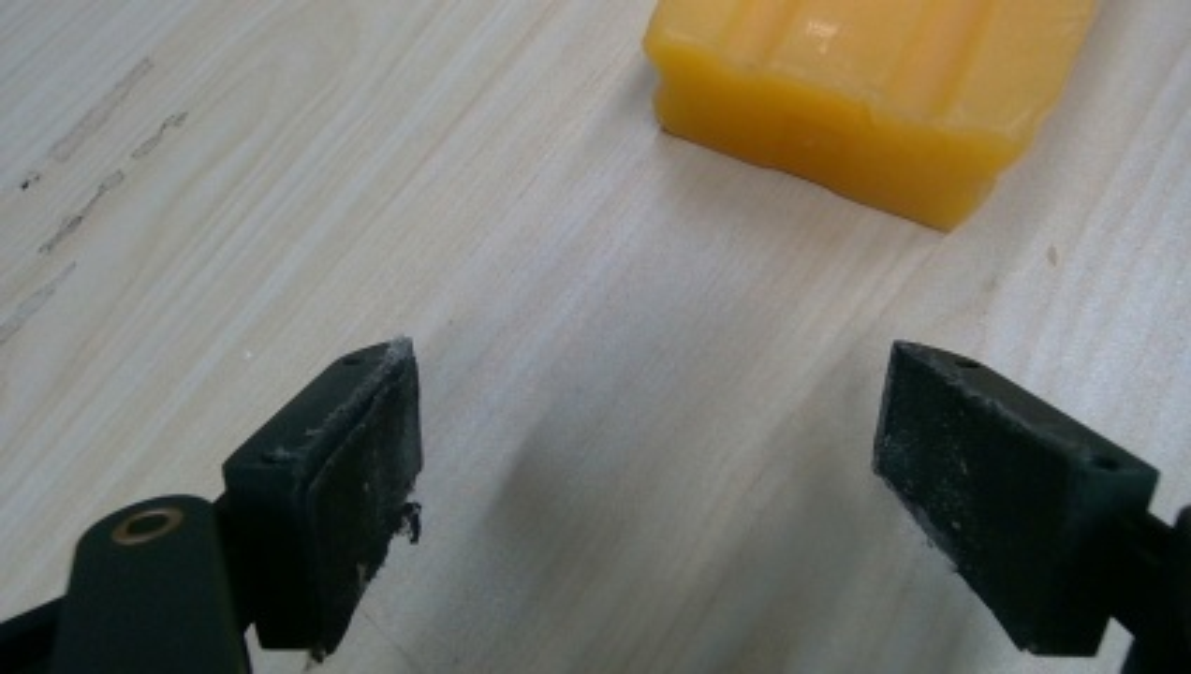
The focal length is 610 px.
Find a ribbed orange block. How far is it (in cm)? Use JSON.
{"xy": [886, 96], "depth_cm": 10.4}
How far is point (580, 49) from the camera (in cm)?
15.6
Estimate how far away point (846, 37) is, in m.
0.108
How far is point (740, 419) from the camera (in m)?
0.121
